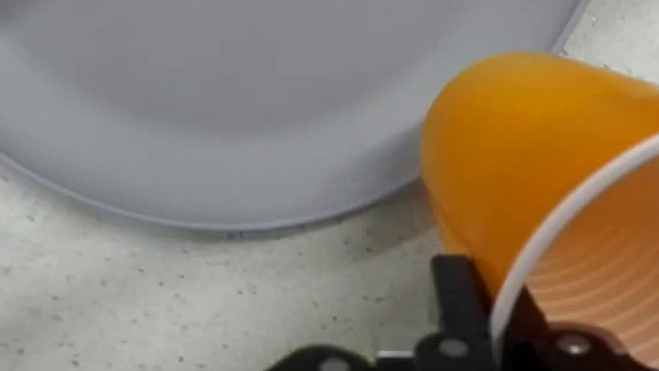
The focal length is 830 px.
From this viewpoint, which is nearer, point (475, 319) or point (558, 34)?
point (475, 319)

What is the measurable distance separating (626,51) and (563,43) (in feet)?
0.090

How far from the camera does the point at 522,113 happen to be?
7.04 inches

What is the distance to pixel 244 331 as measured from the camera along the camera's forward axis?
32.0 cm

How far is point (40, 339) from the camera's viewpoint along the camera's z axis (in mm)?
317

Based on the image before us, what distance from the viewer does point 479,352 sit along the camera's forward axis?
126 mm

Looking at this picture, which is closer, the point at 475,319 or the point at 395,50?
the point at 475,319

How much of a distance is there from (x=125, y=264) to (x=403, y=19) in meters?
0.136

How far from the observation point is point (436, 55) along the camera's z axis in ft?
0.974

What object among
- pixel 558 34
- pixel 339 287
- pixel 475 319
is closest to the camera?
pixel 475 319

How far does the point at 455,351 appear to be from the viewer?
0.126 metres

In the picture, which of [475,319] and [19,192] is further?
[19,192]

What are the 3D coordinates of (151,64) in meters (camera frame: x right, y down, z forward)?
(-0.062, -0.042, 0.293)

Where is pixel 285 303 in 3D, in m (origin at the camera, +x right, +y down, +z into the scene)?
(-0.017, 0.045, 0.318)

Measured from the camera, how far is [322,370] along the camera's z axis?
0.118 m

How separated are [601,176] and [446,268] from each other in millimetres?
40

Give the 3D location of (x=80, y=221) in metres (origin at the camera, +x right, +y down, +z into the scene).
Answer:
(-0.093, 0.014, 0.309)

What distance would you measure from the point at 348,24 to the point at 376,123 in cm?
3.6

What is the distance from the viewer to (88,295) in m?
0.315

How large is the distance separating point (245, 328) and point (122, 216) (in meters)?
0.063

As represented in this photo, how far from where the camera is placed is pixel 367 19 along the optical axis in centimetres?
29.3

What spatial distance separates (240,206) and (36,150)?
2.96 inches

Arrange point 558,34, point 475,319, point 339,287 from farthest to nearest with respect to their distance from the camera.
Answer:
point 339,287, point 558,34, point 475,319
